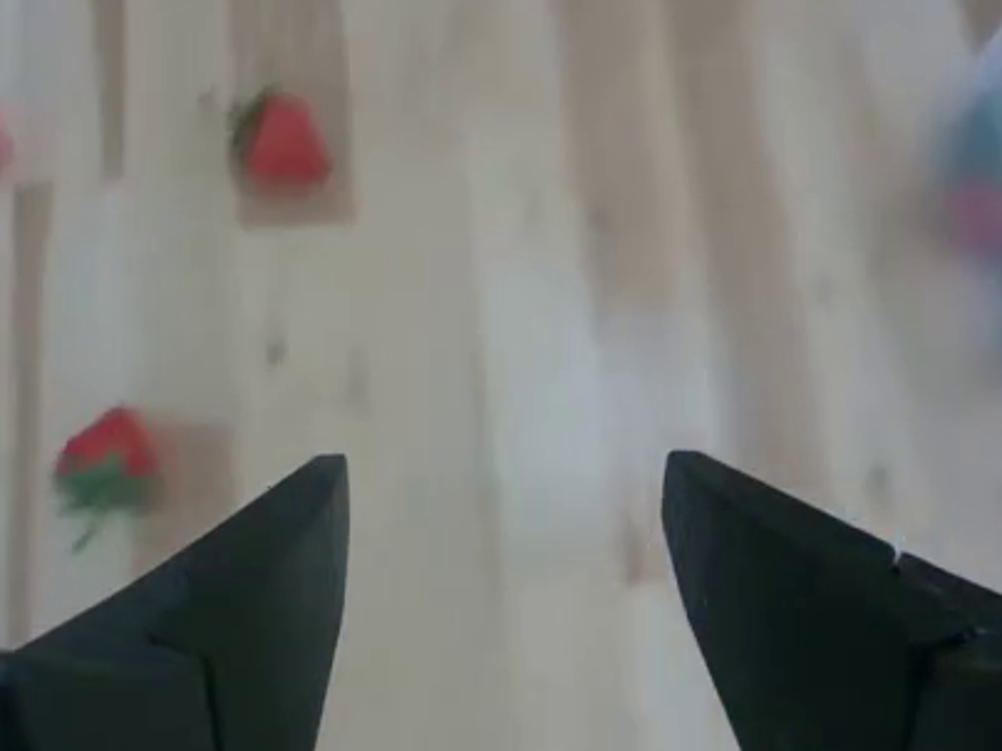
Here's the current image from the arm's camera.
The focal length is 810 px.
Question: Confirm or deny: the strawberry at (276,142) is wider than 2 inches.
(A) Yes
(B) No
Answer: B

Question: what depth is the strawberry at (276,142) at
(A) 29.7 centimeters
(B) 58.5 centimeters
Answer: A

